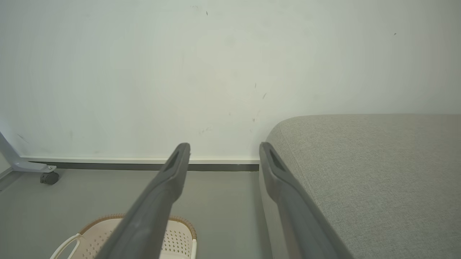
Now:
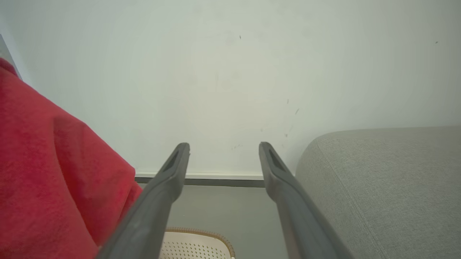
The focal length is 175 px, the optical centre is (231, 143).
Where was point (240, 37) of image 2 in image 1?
[206, 11]
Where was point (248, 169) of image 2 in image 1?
[216, 154]
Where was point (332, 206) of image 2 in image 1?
hidden
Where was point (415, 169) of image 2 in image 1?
[364, 151]
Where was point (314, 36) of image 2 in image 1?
[281, 18]
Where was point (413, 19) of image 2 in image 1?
[376, 9]
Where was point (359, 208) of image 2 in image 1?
[311, 187]
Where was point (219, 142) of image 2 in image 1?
[185, 125]
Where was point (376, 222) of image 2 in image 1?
[324, 200]
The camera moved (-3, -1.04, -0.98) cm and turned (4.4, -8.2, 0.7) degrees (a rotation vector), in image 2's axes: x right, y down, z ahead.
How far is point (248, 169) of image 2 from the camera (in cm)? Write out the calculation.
Match in image 1: (216, 154)
Lens distortion: small
Without the rotation = (216, 154) rotated by (-4.4, 8.2, -0.7) degrees = (241, 168)
Shift in x = 241 − 248 = -7 px, too small to triangulate
Estimated depth ≈ 72.4 cm
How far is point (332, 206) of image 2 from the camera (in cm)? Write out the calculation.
Match in image 1: hidden, so can't triangulate
Estimated depth ≈ 31.5 cm
